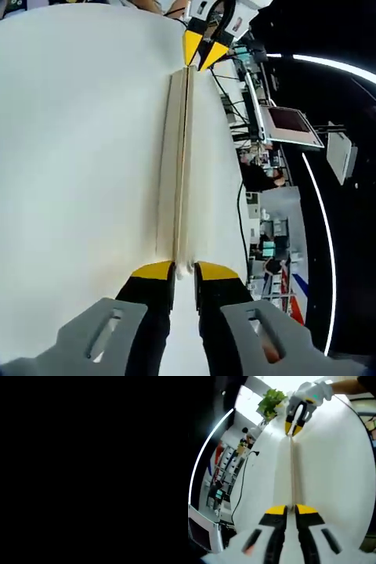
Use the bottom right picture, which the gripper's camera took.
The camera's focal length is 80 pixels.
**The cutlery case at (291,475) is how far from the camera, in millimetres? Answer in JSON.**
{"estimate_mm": 160}

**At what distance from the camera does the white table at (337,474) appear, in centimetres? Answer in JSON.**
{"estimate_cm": 11.8}

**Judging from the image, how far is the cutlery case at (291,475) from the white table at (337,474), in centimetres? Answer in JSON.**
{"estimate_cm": 8.7}

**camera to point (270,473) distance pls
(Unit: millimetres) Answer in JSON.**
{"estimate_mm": 292}

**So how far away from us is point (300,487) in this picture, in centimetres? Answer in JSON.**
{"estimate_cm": 16.7}

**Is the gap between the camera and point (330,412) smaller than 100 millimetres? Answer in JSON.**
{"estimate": false}

